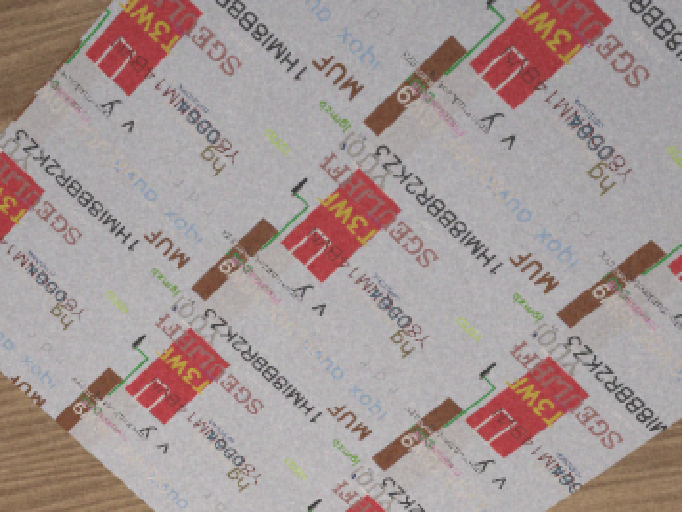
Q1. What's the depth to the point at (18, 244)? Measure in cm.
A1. approx. 34.0 cm

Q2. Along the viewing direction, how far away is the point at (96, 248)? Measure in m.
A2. approx. 0.333 m

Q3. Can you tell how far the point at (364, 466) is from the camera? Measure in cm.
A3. approx. 34.4 cm

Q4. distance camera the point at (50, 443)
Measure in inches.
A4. approx. 14.6 in

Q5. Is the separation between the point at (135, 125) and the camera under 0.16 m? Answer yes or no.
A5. no

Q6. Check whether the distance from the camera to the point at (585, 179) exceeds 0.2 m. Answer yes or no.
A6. yes

